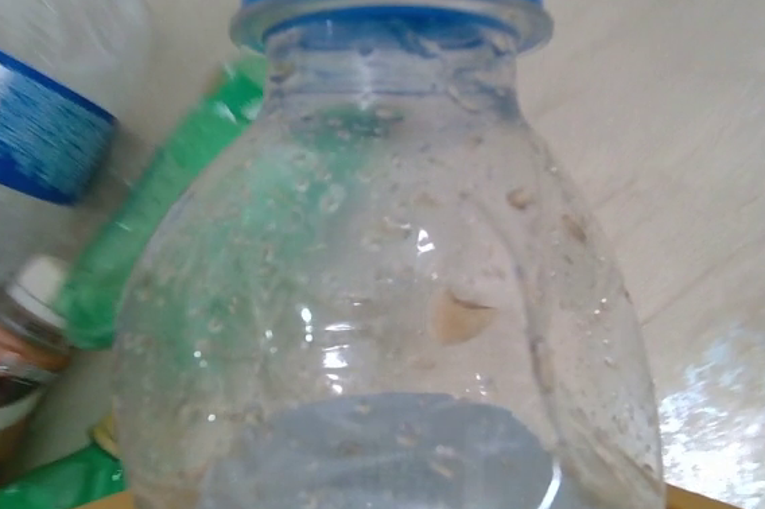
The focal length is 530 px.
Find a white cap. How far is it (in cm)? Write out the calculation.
Location: (37, 286)
Opposite edges: (31, 314), (64, 263)
Size in pixels = √((64 - 31)² + (314 - 263)²) = 61 px
Actual size ≈ 2.2 cm
Distance from the camera = focal length · actual size / size in pixels = 530 · 2.2 / 61 = 19.1 cm
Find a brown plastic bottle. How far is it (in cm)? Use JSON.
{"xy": [16, 350], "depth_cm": 19.1}
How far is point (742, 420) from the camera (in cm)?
19.7
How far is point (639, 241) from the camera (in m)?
0.21
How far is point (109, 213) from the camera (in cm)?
22.6
